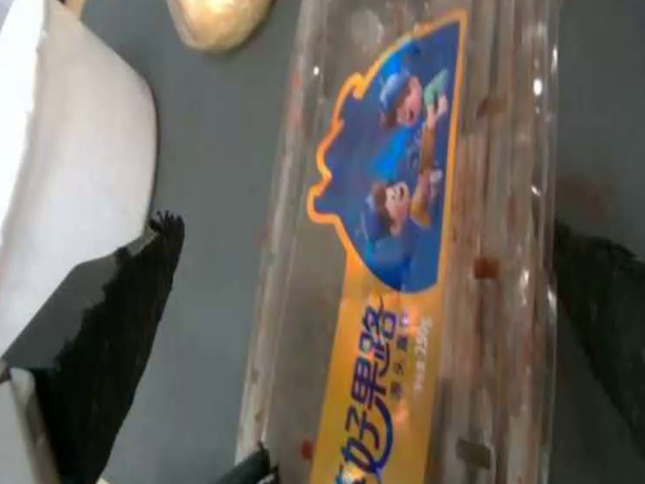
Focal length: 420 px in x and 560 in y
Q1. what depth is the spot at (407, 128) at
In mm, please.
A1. 128mm.

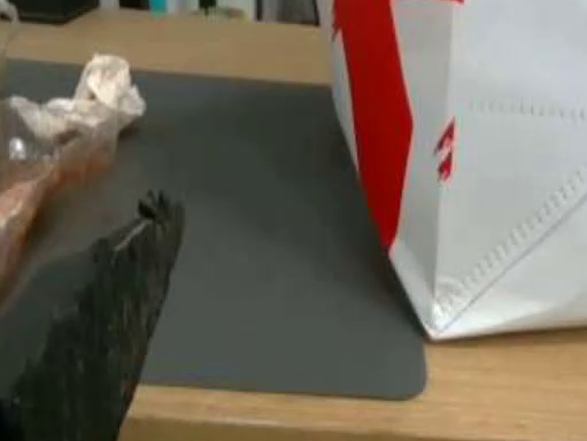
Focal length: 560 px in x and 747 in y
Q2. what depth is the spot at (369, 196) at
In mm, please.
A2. 324mm.

